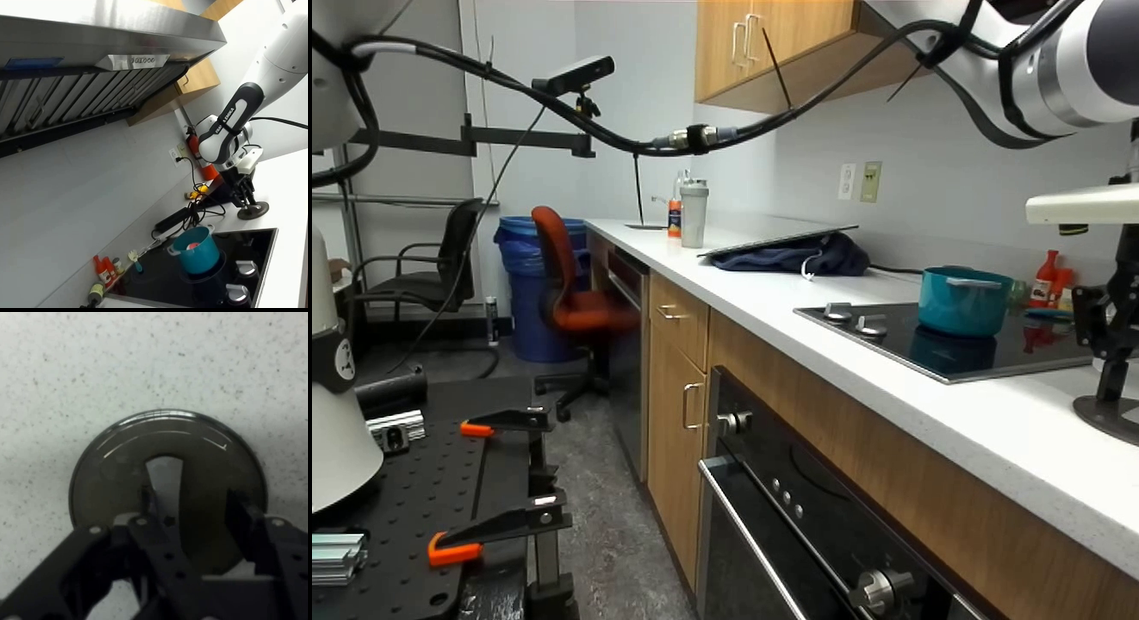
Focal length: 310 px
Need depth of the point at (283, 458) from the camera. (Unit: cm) 17.7 cm
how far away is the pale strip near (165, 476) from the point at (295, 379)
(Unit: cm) 8.2 cm
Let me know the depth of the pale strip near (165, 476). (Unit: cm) 16.9 cm
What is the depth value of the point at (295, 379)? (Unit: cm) 16.4 cm
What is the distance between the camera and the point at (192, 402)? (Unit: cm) 16.7 cm
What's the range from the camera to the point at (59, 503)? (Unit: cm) 18.5 cm
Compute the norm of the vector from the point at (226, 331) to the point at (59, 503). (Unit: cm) 13.1 cm
